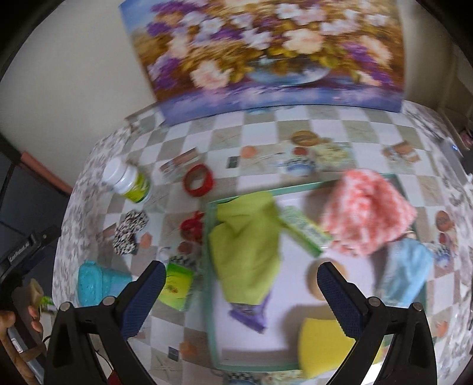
* **the lime-green cloth at (245,242) grip opening:** 8.2 cm
* **the flower painting compared to the pink-and-white fluffy cloth at (367,214), nearer:** the pink-and-white fluffy cloth
